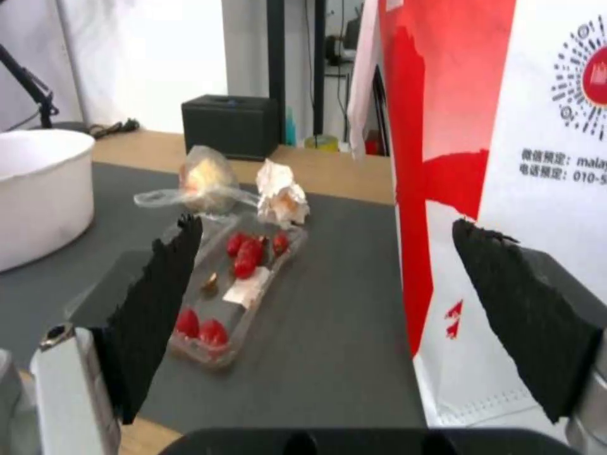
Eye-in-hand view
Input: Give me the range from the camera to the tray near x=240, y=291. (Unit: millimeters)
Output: 362 mm from the camera.
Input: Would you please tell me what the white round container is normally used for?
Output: Holding food or other items
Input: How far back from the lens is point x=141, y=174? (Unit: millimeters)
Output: Roughly 653 mm from the viewpoint.
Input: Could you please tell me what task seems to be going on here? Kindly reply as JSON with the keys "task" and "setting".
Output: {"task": "clearing up or sorting items on a table with a gripper", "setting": "tabletop with a dark grey surface"}
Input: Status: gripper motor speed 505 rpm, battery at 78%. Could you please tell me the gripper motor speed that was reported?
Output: 505 rpm
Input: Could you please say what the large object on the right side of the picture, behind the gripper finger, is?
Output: It is a red and white paper bag with printed writing on it.
